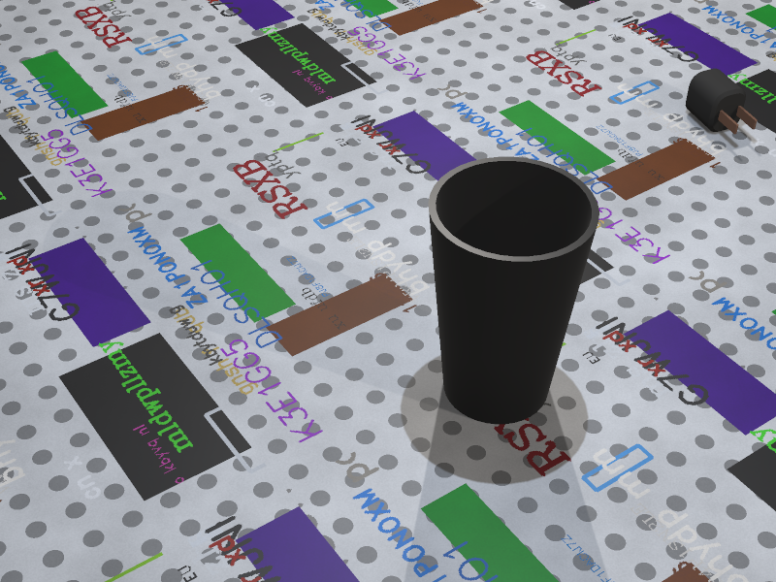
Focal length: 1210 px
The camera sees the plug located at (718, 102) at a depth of 69.6 cm.
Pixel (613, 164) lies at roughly 68.9 cm from the camera.
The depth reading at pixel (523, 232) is 53.1 cm.
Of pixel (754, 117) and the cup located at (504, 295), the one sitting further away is pixel (754, 117).
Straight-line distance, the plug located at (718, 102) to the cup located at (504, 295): 28.4 cm.
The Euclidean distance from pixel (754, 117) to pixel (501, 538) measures 32.8 cm.
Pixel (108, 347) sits 57.4 cm from the camera.
